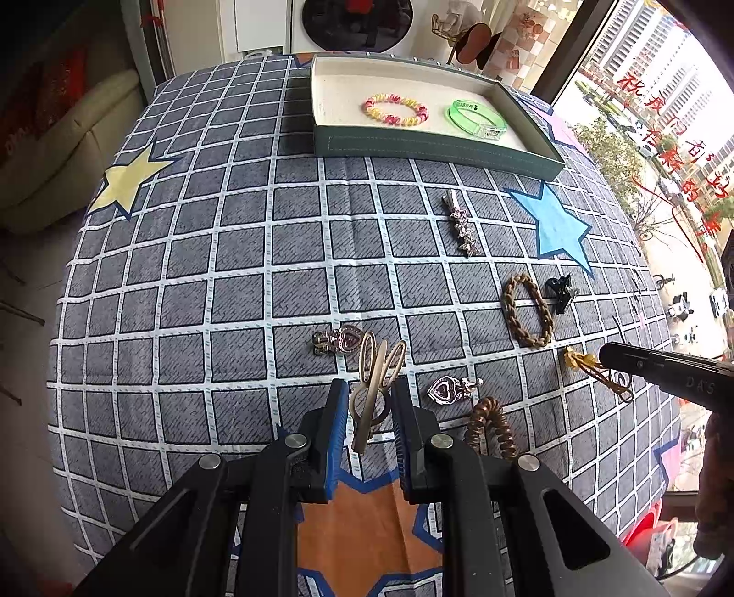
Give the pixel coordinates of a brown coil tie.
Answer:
(493,423)

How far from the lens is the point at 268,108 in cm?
24.9

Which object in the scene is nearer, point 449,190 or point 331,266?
point 331,266

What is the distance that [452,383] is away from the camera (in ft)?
0.569

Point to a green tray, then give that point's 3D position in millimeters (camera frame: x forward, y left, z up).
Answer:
(436, 147), at (228, -62, 156)

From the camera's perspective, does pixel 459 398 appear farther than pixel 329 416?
Yes

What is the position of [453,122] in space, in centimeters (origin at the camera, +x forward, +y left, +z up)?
(27.5, -10.0, 23.1)

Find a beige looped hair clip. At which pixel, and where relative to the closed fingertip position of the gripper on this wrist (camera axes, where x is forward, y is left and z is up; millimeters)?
[374, 381], offset (-3, -2, 4)

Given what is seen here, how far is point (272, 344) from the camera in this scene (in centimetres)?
16.8

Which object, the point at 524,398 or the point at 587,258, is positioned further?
the point at 587,258

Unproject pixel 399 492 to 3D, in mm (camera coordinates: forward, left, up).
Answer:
(149, -18, -110)

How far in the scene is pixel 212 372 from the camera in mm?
157

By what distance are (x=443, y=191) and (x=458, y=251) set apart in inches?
2.56

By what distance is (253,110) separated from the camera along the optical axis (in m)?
0.245

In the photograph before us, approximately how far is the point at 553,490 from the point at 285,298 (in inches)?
6.83

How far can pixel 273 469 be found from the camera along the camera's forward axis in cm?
6.2

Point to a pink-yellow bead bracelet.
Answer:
(394, 109)

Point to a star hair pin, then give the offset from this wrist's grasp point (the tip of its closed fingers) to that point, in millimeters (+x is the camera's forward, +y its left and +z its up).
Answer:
(461, 223), offset (83, -74, 108)

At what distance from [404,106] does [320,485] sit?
364 millimetres

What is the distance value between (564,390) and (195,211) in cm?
34.0

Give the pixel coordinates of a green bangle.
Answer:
(477, 118)

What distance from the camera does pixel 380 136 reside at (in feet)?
0.694

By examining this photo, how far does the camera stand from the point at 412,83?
30.6 centimetres
